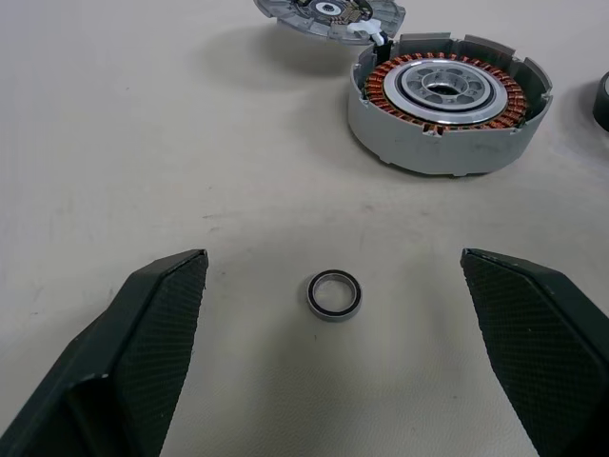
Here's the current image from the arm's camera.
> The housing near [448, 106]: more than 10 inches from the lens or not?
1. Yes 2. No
2
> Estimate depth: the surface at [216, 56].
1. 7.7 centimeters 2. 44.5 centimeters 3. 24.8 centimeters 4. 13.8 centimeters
3
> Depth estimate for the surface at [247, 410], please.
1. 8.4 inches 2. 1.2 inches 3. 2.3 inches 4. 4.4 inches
4
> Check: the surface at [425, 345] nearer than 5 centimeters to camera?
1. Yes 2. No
2
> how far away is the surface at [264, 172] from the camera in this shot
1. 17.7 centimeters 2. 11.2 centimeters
1
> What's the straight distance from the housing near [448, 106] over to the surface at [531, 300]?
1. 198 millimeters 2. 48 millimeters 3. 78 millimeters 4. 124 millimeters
4
